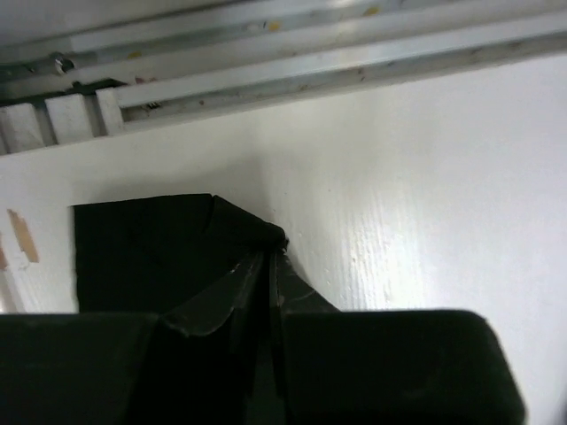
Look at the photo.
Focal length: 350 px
> What's the range from the camera to the spot at [232, 189]?
183mm
> What's the range from the camera to the metal channel at [310, 71]?
187mm
> What's the range from the camera to the spot at [364, 205]?
185mm
> What's the range from the camera to the spot at [115, 246]?
185mm
> What's the range from the camera to the spot at [215, 271]?
183mm
> What's the range from the camera to the spot at [438, 227]?
187mm
> Which one is closer up, the spot at [127, 81] or the spot at [454, 136]?
the spot at [454, 136]
